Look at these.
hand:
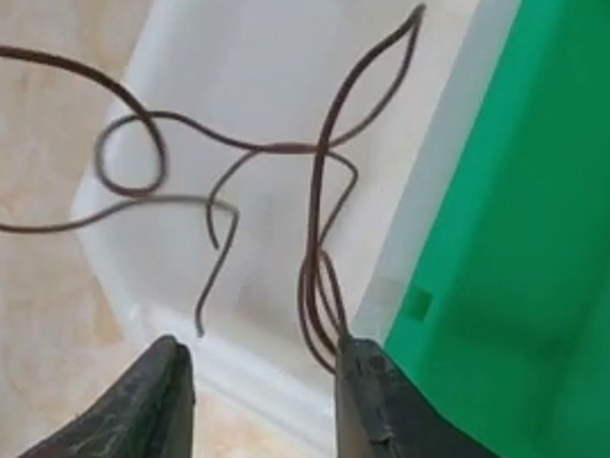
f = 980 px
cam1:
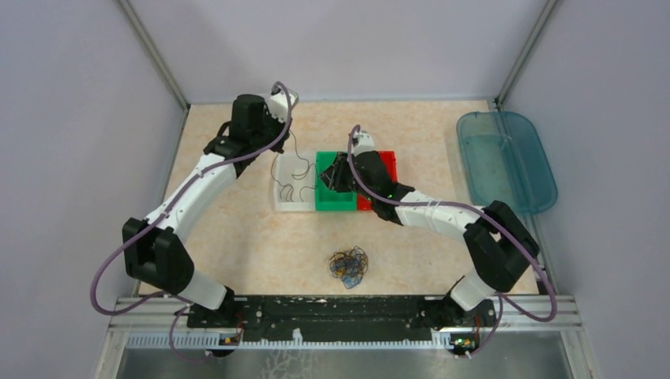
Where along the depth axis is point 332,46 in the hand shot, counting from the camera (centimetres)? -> 35.0 centimeters
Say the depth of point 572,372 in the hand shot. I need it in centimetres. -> 27.5 centimeters
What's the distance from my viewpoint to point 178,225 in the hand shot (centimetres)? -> 32.0 centimeters
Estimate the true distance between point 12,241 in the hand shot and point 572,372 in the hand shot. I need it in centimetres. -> 26.5 centimeters
